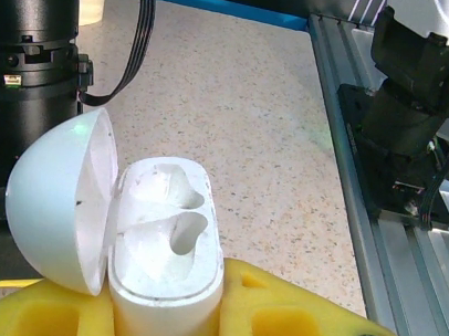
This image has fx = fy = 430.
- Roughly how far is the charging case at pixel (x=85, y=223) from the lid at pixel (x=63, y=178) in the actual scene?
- 0.8 cm.
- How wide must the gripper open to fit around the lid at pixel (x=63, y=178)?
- 1.9 cm.
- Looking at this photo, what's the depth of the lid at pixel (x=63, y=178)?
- 6.7 cm.
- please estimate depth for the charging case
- 6.8 cm.
